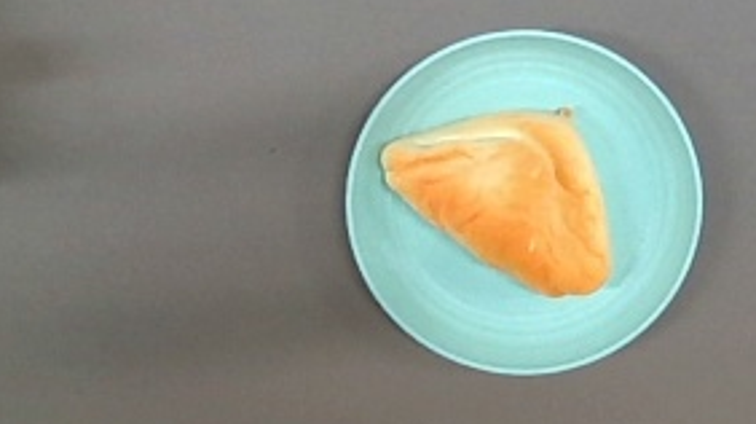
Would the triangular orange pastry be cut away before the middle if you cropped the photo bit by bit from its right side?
yes
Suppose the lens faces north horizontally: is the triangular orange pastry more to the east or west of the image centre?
east
